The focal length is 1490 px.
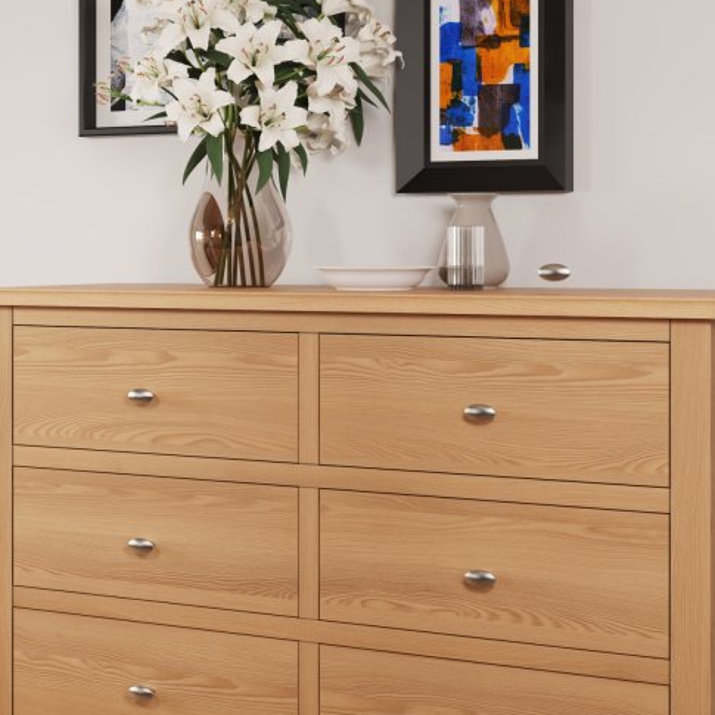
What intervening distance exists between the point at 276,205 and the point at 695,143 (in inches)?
29.3

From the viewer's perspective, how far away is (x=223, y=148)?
111 inches

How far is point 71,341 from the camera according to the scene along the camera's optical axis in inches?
101

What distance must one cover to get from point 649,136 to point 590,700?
1010 mm

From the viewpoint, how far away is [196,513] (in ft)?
8.16

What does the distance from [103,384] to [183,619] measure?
43cm

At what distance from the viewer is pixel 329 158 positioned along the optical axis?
290cm

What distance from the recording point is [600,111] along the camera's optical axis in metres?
2.67

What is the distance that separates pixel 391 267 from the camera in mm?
2548

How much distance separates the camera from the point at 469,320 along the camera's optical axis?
226 centimetres

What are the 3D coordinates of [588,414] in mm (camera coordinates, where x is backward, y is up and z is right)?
(-2188, -85, 341)

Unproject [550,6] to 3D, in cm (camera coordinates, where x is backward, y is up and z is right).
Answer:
(-267, 62, 34)

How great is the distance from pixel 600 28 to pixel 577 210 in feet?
1.05

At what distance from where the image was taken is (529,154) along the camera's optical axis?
2698mm

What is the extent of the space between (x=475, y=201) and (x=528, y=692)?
2.79 feet

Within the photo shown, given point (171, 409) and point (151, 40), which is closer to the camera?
point (171, 409)

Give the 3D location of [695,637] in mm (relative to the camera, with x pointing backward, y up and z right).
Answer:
(-2133, -405, 489)

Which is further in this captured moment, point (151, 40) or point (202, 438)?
point (151, 40)

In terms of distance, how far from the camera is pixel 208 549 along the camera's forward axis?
2481 mm

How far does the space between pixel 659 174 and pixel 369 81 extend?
0.55m

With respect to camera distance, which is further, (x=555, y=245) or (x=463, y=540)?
(x=555, y=245)
